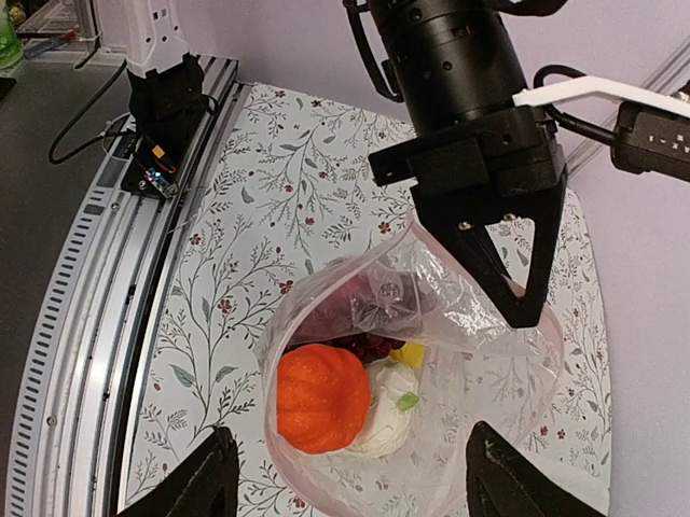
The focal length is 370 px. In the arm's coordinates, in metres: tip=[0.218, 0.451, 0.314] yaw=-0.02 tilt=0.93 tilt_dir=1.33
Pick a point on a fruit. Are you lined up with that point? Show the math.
Fruit: pixel (325, 397)
Going straight down, the gripper lands at: (289, 433)
Gap right in the image ≈ 0.023 m
Gap up in the image ≈ 0.023 m
Image right, in the arm's axes = (cos(yaw), sin(yaw)) = (cos(-0.02), sin(-0.02)) = (1.000, -0.020)
Image up, in the arm's axes = (-sin(yaw), cos(yaw)) = (0.020, 1.000)
Move = gap right × image right + gap up × image up = 0.023 × (1.000, -0.020) + 0.023 × (0.020, 1.000) = (0.023, 0.023) m
New position = tip + move = (0.218, 0.451) + (0.023, 0.023) = (0.241, 0.474) m
Distance to move = √(0.023² + 0.023²) = 0.033 m
Lined up (within 0.02 m)? 0.033 ≥ 0.02, so no
